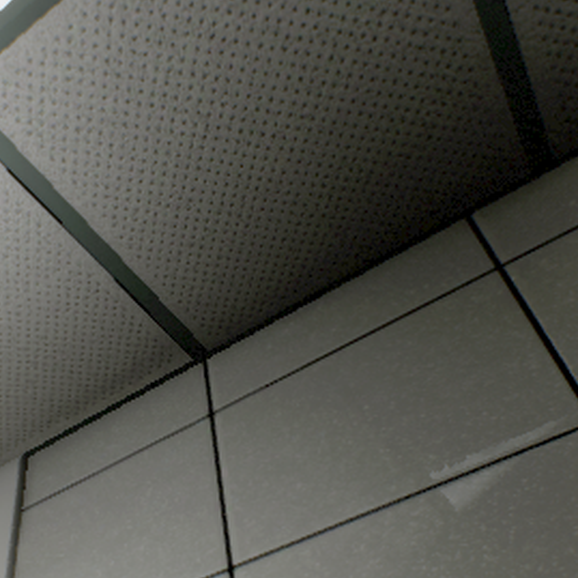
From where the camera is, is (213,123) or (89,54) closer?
(89,54)

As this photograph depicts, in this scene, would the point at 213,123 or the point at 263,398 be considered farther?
the point at 263,398

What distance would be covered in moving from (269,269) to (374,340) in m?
0.34

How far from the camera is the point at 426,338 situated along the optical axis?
5.57 feet

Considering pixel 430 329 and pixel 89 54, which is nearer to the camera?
pixel 89 54

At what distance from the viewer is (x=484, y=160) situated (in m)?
1.81

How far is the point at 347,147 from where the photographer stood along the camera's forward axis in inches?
67.5

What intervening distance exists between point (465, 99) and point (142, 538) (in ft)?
4.26

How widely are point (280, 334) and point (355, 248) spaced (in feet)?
1.01

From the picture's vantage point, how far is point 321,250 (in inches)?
73.9

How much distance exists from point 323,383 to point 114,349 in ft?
2.04

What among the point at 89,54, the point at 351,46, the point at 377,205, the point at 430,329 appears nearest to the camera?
the point at 89,54

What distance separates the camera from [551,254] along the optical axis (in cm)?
169

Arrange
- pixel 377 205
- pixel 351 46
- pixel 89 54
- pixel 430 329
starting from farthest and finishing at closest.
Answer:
1. pixel 377 205
2. pixel 430 329
3. pixel 351 46
4. pixel 89 54

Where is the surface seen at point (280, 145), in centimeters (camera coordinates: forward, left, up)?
(168, 3, 32)

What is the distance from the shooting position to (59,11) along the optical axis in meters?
1.41

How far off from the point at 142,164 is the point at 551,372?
3.27ft

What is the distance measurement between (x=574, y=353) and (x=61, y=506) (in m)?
1.43

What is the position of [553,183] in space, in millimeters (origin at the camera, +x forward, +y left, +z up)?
(1843, -620, 231)

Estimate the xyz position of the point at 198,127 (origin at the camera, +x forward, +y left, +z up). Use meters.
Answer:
(1.61, 0.21, 0.35)

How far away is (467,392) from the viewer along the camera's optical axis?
1.54m

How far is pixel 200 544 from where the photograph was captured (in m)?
1.59

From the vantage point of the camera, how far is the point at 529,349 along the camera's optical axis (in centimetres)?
154
